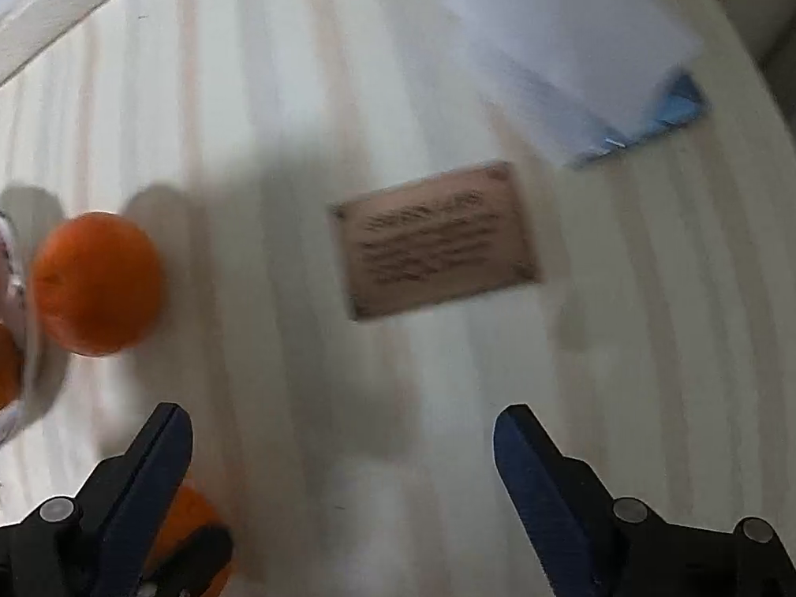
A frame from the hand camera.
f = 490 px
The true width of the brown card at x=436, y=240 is 4.9 cm.
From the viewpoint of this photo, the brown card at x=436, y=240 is 18.1 cm away.
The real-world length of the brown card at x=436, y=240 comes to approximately 7.3 cm.
